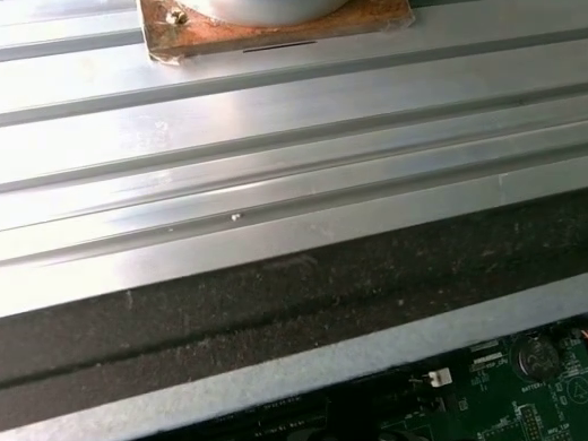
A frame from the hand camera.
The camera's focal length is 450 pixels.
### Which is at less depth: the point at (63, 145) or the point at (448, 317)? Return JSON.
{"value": "point at (448, 317)"}

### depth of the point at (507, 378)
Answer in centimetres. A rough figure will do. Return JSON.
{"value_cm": 21}

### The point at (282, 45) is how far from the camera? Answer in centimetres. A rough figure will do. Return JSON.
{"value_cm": 27}

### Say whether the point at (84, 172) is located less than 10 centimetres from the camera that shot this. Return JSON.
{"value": false}

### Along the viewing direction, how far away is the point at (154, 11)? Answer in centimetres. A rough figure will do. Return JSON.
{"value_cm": 26}

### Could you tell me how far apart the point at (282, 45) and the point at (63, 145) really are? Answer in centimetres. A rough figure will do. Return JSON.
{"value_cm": 13}

